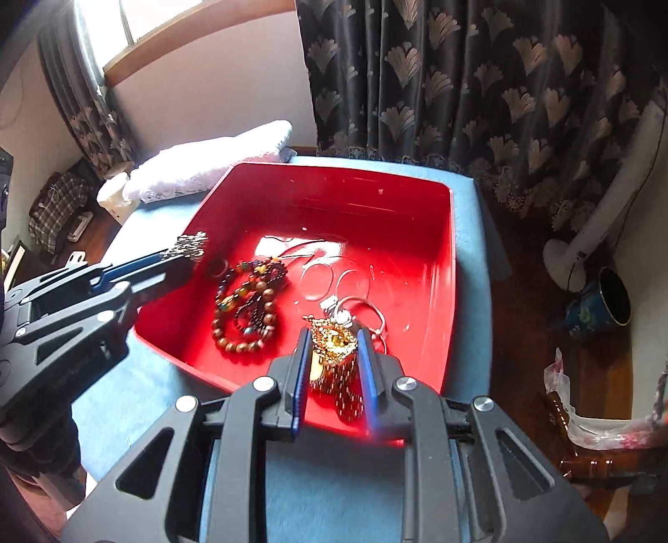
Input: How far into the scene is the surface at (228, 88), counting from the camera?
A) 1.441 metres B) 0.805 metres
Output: B) 0.805 metres
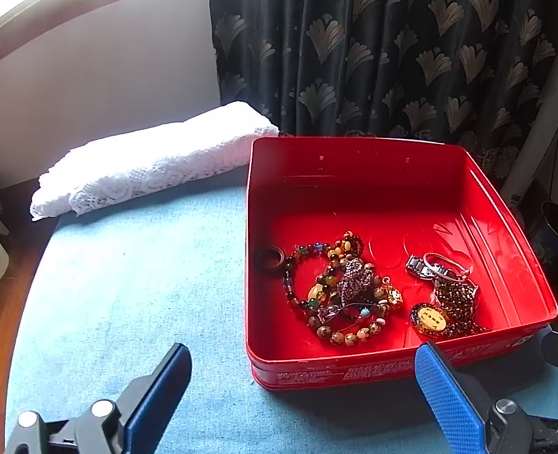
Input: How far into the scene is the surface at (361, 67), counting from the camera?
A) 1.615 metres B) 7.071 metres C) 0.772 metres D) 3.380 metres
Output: C) 0.772 metres
